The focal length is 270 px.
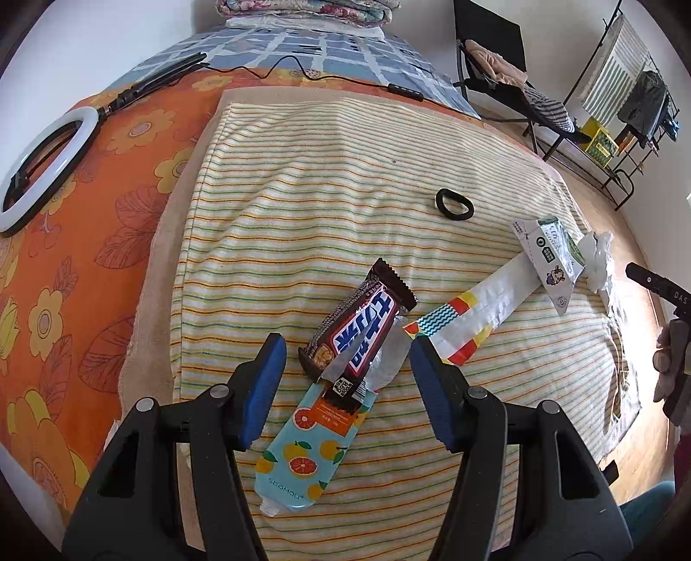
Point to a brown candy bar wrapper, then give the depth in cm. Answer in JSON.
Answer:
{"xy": [362, 323], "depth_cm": 14.4}

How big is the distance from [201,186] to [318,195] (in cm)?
9.5

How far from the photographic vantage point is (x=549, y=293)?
187 mm

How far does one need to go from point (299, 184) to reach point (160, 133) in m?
0.211

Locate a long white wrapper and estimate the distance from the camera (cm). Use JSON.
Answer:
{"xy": [471, 308], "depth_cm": 16.9}

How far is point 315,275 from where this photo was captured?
0.167 m

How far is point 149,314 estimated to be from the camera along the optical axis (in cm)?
13.2

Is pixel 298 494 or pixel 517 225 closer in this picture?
pixel 298 494

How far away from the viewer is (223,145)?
210 mm

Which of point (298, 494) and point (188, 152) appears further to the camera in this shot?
point (188, 152)

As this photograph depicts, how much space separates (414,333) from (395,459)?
0.254 ft

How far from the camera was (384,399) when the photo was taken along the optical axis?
0.140 metres

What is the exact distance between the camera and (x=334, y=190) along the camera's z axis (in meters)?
0.206

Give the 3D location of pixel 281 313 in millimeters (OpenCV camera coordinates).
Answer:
(-37, 24, 150)

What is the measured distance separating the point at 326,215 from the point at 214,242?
82 mm

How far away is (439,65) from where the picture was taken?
1189mm

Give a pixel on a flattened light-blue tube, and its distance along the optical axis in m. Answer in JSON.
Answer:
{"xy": [309, 444], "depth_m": 0.113}

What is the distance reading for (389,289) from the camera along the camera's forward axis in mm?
164

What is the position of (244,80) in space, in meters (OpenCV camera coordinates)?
(-0.159, -0.300, 0.315)

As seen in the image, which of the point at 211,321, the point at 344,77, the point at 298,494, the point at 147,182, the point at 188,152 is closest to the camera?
the point at 298,494
